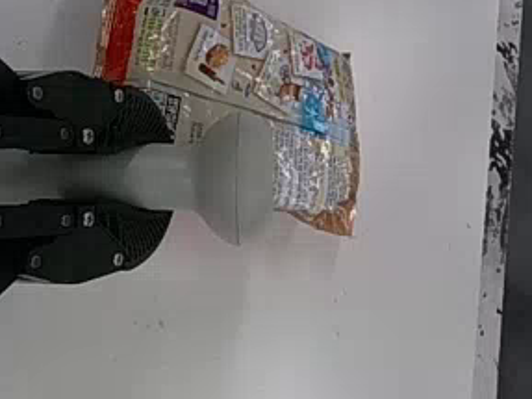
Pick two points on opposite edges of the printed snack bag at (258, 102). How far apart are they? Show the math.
Actual size ~ 21.1 cm
Opposite edges: (104, 13), (358, 160)
Size in the image = sqrt((358 - 104)**2 + (160 - 13)**2) = 293 px
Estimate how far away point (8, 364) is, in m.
0.236
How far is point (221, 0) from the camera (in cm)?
27.2
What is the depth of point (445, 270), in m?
0.461
